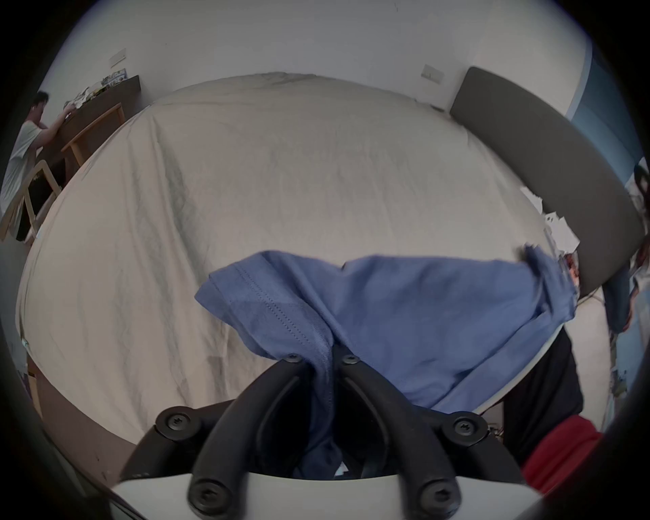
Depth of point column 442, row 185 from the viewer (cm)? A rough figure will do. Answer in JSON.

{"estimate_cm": 31}

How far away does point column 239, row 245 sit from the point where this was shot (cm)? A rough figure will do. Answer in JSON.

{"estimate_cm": 17}

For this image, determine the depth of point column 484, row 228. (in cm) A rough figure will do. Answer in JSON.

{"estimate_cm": 28}

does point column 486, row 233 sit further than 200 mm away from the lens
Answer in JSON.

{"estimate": true}

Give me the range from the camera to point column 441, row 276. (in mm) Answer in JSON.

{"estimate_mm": 189}

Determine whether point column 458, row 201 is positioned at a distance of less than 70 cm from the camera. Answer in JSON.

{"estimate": true}

